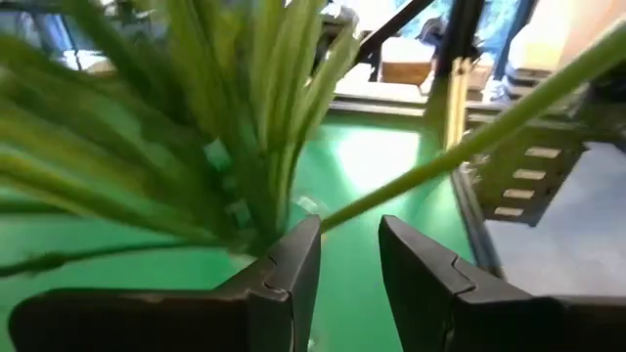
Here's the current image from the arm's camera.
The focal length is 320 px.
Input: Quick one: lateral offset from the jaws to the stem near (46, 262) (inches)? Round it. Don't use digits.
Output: Left ten inches
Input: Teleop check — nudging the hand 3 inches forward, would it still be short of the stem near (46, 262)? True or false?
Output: True
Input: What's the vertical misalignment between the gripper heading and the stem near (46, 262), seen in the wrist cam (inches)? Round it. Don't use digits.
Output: Down five inches
